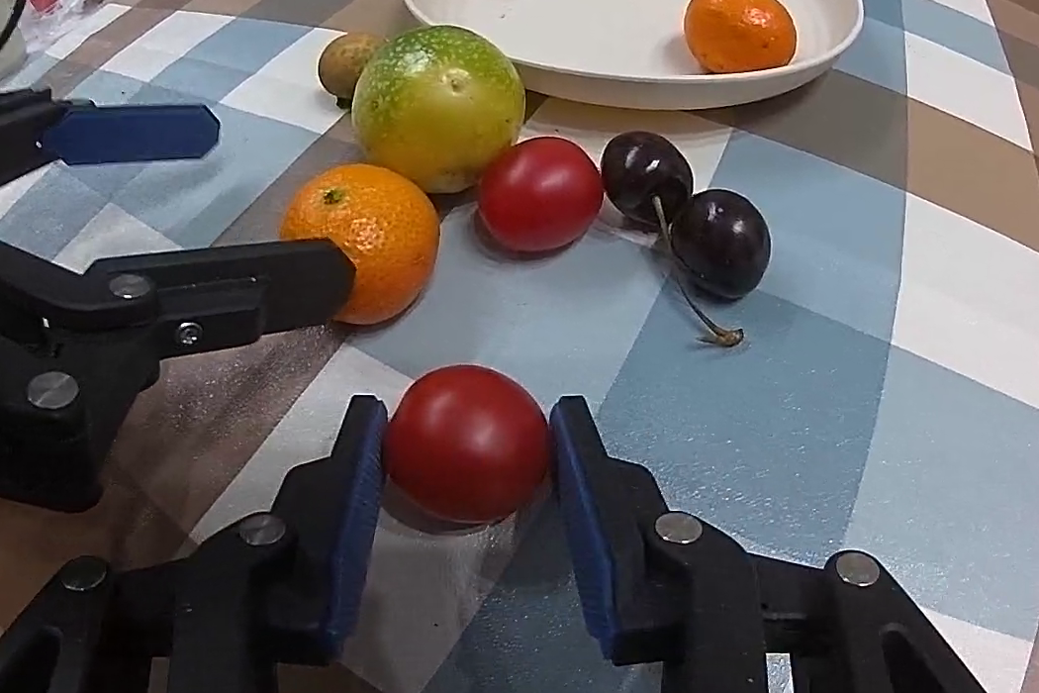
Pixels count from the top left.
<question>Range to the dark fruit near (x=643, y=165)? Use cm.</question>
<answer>16.7 cm from the camera.</answer>
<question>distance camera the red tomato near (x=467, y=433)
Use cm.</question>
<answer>Somewhere near 11.4 cm.</answer>
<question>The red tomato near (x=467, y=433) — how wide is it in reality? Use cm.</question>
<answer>I'd estimate 3.3 cm.</answer>
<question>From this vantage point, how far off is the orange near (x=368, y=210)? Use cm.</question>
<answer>The camera is 15.5 cm from the orange near (x=368, y=210).</answer>
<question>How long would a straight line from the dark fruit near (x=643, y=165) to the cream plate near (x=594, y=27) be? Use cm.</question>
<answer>I'd say 12.2 cm.</answer>
